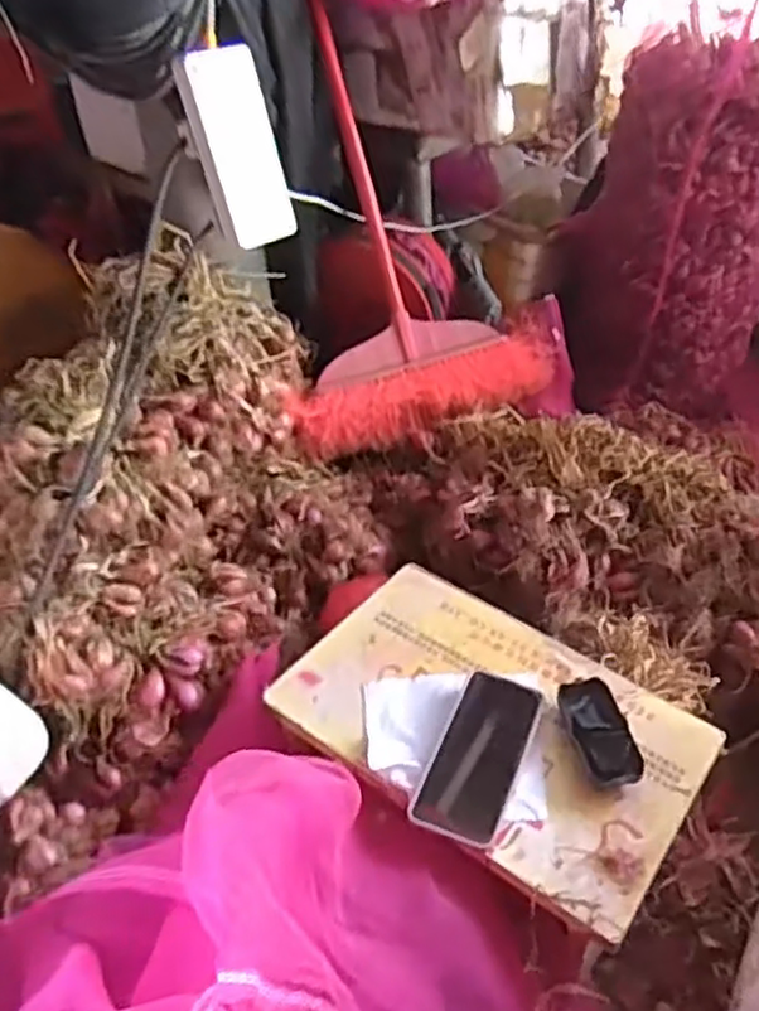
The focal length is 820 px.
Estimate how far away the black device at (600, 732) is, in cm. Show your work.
Opposite edges: (573, 681), (626, 785)
Physical span ≈ 10.8 cm
Apparent span = √((626 - 573)² + (785 - 681)²) = 117 px
Distance = focal length × physical span / apparent span = 820 × 10.8 / 117 = 75.7 cm
